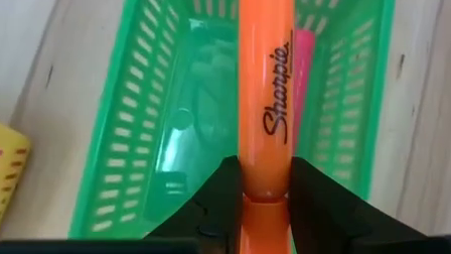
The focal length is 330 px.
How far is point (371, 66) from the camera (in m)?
0.14
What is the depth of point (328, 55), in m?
0.19
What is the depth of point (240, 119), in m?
0.10
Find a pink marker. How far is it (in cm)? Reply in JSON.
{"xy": [305, 35], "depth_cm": 17.6}
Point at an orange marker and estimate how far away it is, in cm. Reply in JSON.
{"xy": [262, 96], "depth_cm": 9.7}
